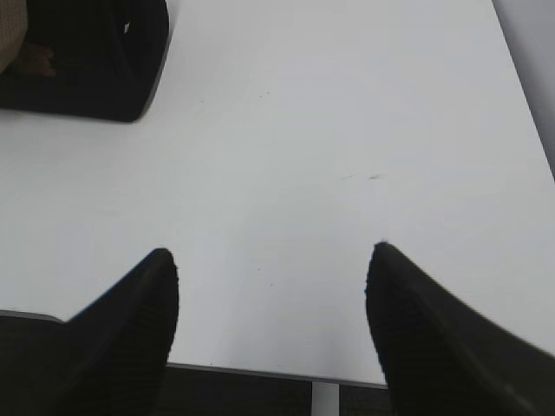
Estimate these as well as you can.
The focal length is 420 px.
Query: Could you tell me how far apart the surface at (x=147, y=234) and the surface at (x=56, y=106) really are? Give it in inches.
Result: 6.2 inches
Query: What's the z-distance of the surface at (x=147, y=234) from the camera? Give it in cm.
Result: 35.2 centimetres
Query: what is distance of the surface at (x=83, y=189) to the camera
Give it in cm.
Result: 37.1 centimetres
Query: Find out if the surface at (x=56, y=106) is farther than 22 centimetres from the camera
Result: yes
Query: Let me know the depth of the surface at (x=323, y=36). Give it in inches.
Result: 20.1 inches
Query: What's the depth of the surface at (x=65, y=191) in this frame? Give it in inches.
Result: 14.5 inches
